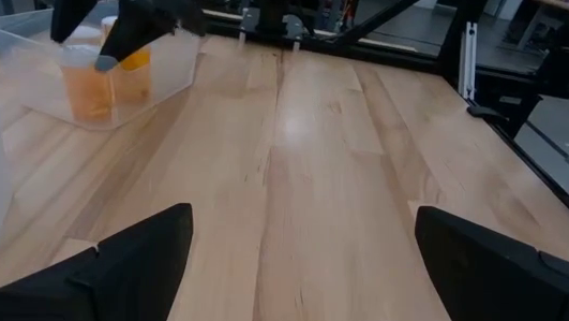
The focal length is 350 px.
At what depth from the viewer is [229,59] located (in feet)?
1.95

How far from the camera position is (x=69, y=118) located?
0.35 m

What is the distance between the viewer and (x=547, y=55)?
704 millimetres

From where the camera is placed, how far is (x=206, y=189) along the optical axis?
312mm

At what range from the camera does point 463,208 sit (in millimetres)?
359

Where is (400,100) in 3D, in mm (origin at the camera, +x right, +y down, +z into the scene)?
(191, -100, 578)

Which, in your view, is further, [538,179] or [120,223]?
[538,179]

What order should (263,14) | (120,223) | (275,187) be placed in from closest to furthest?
(120,223) → (275,187) → (263,14)

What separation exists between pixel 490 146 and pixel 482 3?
315 mm

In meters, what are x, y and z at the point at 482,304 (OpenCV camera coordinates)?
(0.045, 0.033, 0.078)

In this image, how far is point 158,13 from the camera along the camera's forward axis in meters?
0.30

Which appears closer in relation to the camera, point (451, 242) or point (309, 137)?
point (451, 242)

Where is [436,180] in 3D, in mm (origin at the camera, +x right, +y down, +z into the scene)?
(172, 23, 393)

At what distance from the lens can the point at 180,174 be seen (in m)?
0.32

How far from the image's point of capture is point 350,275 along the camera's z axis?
10.30 inches

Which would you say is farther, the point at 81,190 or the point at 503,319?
the point at 81,190

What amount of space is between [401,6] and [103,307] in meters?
0.73

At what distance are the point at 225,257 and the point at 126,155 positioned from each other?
0.15 m

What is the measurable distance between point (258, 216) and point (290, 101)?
0.796 feet

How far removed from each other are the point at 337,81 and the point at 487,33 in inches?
166.19

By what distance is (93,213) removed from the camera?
26.4cm

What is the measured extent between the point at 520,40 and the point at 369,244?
4.52 meters

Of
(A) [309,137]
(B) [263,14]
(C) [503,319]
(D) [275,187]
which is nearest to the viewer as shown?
(C) [503,319]
